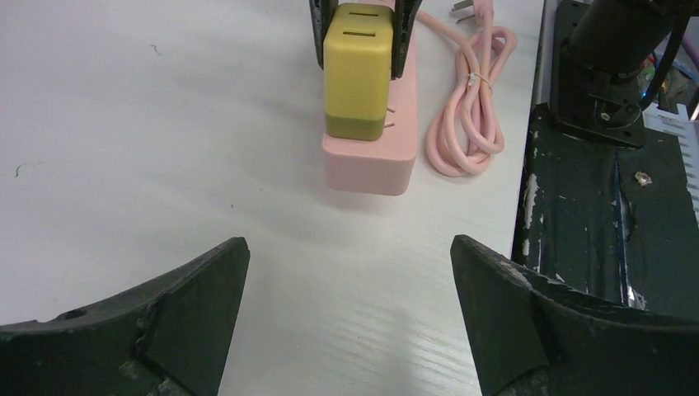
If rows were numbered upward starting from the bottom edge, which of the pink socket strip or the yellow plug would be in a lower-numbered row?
the pink socket strip

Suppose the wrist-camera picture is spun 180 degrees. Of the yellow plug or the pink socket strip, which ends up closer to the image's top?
the pink socket strip

